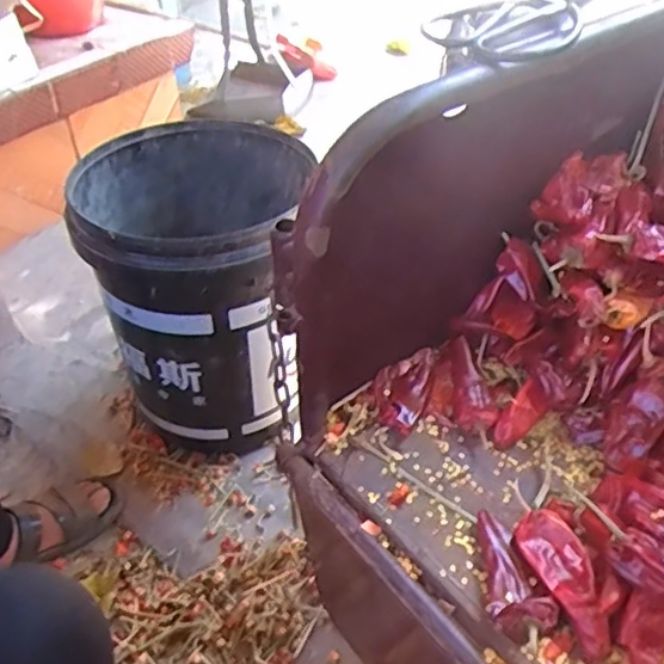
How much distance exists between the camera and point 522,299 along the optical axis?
50.5 centimetres

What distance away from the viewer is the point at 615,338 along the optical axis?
463mm

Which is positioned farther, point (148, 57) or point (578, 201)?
point (148, 57)

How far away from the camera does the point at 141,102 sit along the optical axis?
139.6cm

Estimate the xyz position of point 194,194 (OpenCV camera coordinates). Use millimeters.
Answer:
(-198, -198, 980)

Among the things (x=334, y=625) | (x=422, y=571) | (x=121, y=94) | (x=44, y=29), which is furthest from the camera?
(x=121, y=94)

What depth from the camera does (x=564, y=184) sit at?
48.7 centimetres

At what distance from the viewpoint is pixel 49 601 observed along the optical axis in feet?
1.391

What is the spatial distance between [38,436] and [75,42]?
750mm

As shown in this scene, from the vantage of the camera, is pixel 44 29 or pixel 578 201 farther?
pixel 44 29

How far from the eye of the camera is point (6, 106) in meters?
1.087

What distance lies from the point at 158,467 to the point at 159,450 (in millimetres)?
28

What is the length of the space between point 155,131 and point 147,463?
0.456 m

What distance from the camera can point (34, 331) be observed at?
1.153m

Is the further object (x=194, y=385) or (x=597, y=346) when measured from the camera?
(x=194, y=385)

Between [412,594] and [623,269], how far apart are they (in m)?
0.260

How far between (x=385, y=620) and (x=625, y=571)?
1.641 ft

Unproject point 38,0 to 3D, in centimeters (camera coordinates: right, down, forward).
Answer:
(-49.2, -55.6, 114.5)

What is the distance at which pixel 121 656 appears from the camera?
797mm

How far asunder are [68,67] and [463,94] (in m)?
1.073

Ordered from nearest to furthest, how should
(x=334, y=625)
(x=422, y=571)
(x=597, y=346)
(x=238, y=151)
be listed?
(x=422, y=571) → (x=597, y=346) → (x=334, y=625) → (x=238, y=151)

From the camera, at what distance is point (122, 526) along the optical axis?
91.1cm

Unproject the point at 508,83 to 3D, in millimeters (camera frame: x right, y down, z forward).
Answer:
(102, -144, 396)
